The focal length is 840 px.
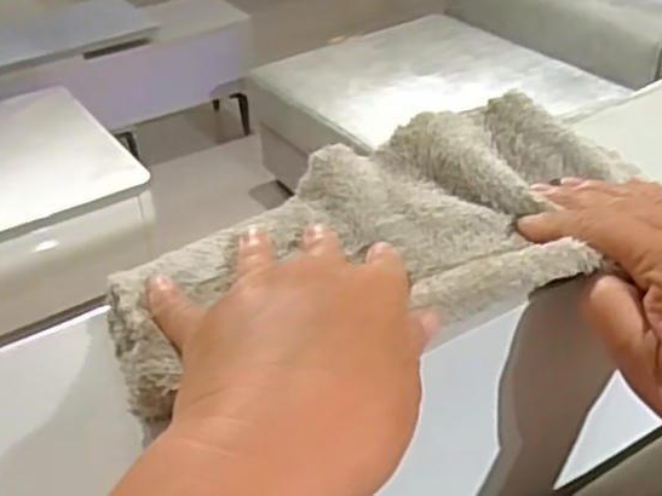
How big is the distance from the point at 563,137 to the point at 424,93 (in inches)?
71.56

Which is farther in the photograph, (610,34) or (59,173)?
(610,34)

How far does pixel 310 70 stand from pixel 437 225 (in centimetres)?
203.8

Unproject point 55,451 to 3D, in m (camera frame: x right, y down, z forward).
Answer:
(-0.099, 0.073, 0.302)

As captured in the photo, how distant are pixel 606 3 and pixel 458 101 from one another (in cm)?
63.7

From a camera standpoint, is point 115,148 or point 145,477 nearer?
point 145,477

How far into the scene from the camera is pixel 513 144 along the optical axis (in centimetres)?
41.1

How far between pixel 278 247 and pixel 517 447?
14.5 cm

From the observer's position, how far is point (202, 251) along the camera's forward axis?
370 millimetres

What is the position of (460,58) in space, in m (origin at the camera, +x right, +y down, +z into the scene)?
(0.385, -0.564, 2.515)

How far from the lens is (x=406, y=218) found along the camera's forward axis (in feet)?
1.24

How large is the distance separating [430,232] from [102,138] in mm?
1852

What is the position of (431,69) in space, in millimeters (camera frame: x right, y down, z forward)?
(295, -525, 2483)

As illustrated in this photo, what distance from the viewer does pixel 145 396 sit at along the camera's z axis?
29.1 centimetres

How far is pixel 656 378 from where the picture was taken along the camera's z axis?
307 mm

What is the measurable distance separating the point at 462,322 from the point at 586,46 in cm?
234.9

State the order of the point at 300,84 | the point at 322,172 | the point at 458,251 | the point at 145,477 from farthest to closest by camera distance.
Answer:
the point at 300,84 > the point at 322,172 > the point at 458,251 > the point at 145,477

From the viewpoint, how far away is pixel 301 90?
7.617ft

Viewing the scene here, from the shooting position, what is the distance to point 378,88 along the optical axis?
226.2cm

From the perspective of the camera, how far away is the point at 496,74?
2.36 meters

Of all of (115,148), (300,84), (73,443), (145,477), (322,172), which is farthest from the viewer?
(300,84)

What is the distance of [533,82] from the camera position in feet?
7.55
